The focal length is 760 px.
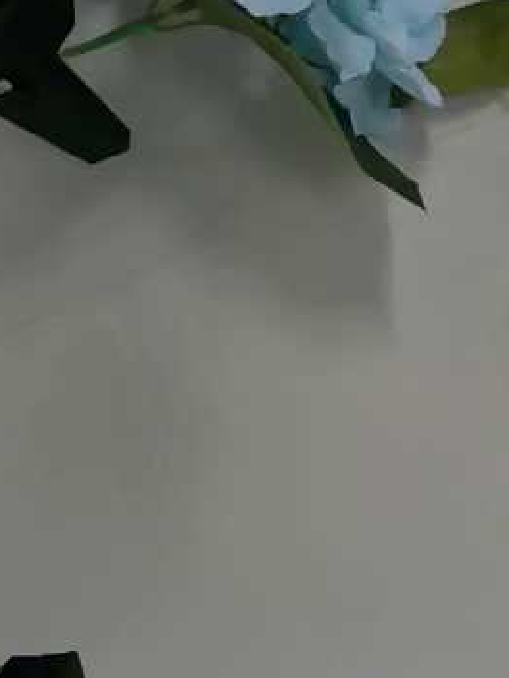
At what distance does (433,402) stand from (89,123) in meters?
0.161

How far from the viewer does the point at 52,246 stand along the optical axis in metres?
0.308

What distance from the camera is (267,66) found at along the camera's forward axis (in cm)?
31.0

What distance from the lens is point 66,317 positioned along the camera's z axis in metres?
0.298

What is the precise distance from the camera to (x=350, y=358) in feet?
0.890

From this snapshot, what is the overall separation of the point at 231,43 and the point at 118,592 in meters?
0.222

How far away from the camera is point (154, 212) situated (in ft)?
0.994

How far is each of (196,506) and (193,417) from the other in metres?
0.031

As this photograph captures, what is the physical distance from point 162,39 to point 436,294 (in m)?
0.165

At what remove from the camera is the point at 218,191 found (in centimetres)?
30.0

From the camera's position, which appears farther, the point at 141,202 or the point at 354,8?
the point at 141,202

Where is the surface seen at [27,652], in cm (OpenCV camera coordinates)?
(-7.7, 10.6, 26.8)

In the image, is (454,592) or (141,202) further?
(141,202)

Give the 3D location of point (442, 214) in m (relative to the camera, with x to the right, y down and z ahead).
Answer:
(0.071, -0.047, 0.279)

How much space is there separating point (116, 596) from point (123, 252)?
0.127 metres

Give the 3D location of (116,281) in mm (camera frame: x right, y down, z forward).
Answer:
(-53, -23, 298)

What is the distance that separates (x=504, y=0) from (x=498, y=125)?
50mm

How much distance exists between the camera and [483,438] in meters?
0.255

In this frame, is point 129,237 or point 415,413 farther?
point 129,237

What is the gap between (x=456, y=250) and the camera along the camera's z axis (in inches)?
10.78

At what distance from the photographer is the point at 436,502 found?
0.253 meters
